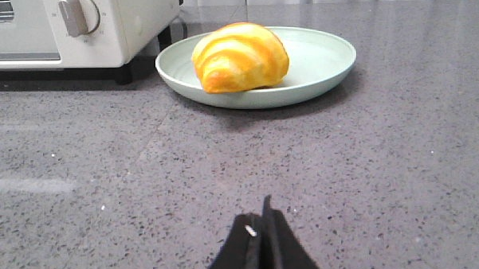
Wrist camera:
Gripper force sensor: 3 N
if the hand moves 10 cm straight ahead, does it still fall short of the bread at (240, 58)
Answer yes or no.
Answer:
yes
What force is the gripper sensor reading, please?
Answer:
3 N
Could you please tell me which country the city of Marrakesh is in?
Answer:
Morocco
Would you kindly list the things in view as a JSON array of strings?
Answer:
["croissant-like bread", "plate", "white appliance", "speckled countertop", "black gripper"]
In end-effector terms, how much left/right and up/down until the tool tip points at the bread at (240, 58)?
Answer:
1.4 cm left / 2.1 cm up
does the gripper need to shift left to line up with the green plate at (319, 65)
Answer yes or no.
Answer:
no
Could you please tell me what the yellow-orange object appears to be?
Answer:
It looks like a croissant or a similar piece of bread, possibly a toy.
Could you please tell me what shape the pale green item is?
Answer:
Round, with a raised rim
